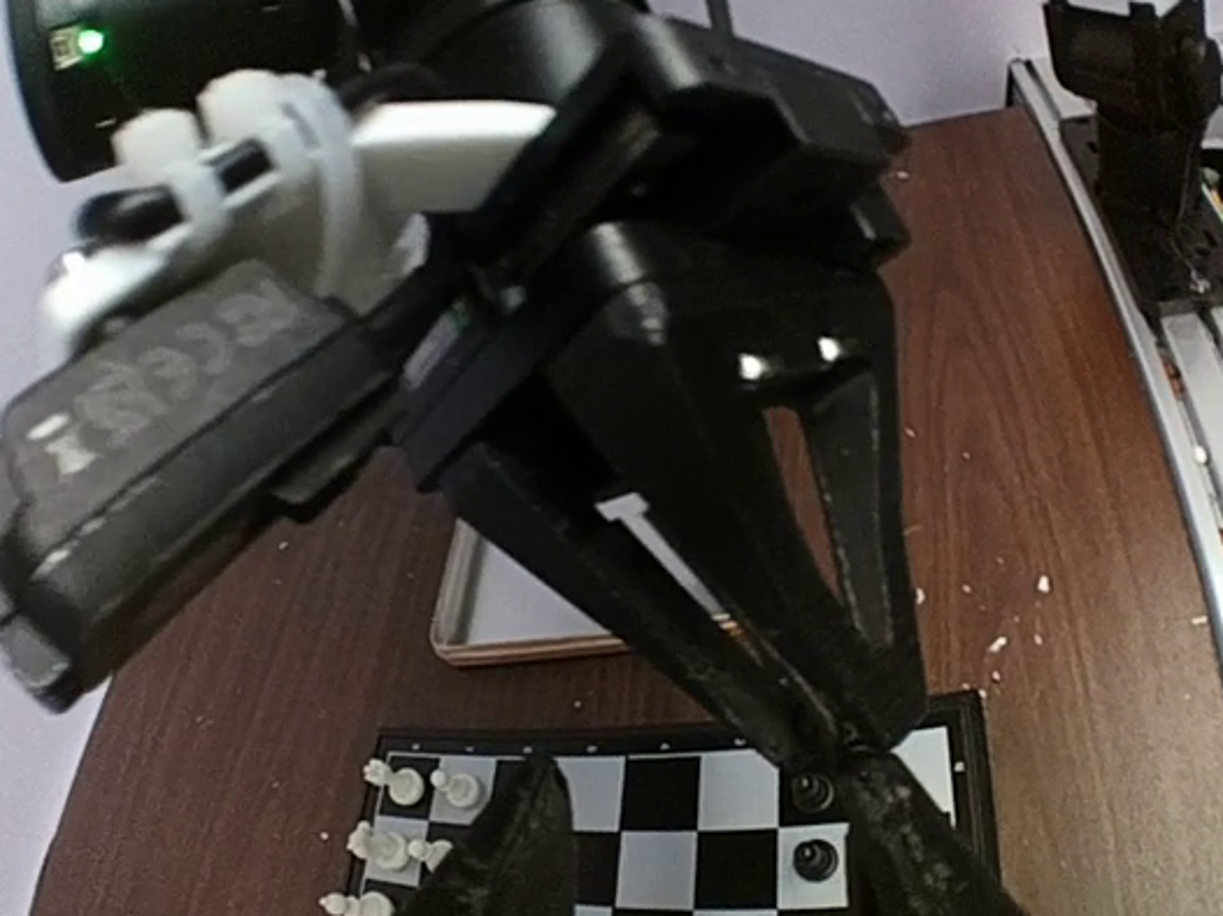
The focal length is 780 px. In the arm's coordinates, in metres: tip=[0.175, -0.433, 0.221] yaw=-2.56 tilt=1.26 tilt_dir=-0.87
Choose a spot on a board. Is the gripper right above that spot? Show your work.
Board: at (689, 826)
Spot straight below the gripper: below the image
Offset right in the image ≈ -0.079 m
Offset up in the image ≈ 0.047 m
Image right, in the arm's axes = (cos(yaw), sin(yaw)) = (cos(-2.56), sin(-2.56)) = (-0.836, -0.549)
Image up, in the arm's axes = (-sin(yaw), cos(yaw)) = (0.549, -0.836)
Move = offset right · image right + offset up · image up = -0.079 · (-0.836, -0.549) + 0.047 · (0.549, -0.836) = (0.092, 0.004) m
New position = tip + move = (0.175, -0.433) + (0.092, 0.004) = (0.267, -0.429) m
Length of the move = √(0.092² + 0.004²) = 0.092 m
Lined up (within 0.02 m)? 0.092 ≥ 0.02, so no
